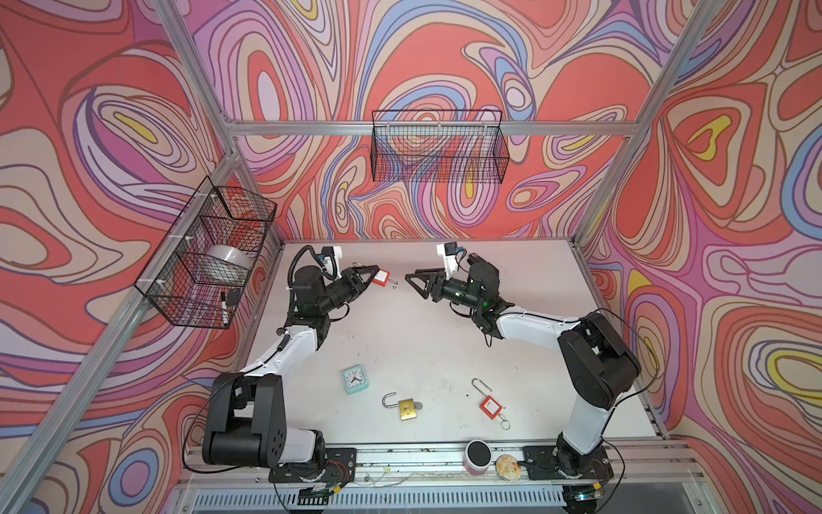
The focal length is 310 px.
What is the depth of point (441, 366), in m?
0.912
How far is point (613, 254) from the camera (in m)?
1.084
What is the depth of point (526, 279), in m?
1.126
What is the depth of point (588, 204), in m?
1.172
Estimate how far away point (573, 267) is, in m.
1.170
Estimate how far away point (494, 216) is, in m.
1.210
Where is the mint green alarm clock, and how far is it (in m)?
(355, 381), 0.856 m
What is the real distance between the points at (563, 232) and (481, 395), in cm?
78.7
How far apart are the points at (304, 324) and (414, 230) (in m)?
0.714
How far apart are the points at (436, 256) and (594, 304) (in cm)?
63.9
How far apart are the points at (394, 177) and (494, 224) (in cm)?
44.2
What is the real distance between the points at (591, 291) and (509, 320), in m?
0.619
